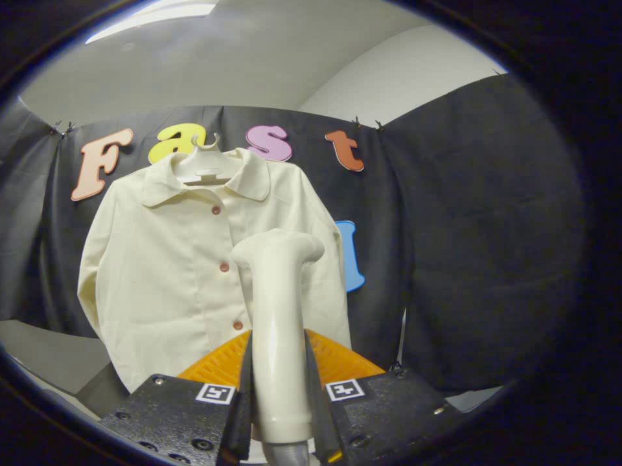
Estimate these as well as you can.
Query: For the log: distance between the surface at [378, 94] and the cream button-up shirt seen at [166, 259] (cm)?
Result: 191.3 cm
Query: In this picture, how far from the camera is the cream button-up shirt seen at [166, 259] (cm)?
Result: 25.1 cm
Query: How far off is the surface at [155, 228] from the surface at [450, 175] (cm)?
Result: 108.3 cm
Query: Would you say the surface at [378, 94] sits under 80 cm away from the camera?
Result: No
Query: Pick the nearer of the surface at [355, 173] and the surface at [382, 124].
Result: The surface at [355, 173]
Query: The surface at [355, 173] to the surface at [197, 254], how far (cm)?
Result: 89.8 cm
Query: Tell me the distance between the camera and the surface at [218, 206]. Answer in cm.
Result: 31.4 cm
